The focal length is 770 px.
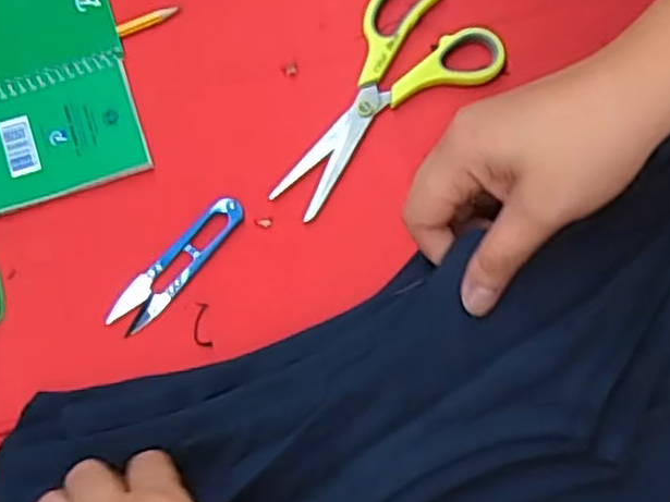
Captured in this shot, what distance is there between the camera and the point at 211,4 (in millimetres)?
522

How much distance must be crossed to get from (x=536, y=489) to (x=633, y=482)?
5.0 centimetres

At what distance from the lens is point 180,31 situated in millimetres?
513

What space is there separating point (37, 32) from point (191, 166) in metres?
0.14

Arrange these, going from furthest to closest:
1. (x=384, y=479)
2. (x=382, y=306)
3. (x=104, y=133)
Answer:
(x=104, y=133), (x=382, y=306), (x=384, y=479)

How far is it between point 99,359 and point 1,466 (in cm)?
7.8

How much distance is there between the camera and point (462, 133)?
0.38 meters

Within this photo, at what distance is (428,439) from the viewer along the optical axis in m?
0.40

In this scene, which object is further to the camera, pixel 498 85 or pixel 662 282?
pixel 498 85

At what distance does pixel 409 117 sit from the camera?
1.640 feet

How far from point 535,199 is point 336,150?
0.17 m

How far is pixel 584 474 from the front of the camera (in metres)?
0.40

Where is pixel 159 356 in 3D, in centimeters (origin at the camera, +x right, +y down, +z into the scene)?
(-10.4, 6.2, 44.9)

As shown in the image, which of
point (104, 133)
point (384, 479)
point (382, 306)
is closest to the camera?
point (384, 479)

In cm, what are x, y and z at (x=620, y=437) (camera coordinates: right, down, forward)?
(14.6, 9.6, 39.3)

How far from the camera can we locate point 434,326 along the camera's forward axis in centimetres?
40.5

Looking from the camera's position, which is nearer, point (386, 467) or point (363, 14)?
point (386, 467)

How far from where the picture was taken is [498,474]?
0.40m

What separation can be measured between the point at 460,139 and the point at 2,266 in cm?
28.5

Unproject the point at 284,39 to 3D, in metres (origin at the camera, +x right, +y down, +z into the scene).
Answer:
(-0.033, -0.140, 0.518)

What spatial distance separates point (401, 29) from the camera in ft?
1.66

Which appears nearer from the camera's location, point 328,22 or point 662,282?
point 662,282

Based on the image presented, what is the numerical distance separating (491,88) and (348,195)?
0.12 metres
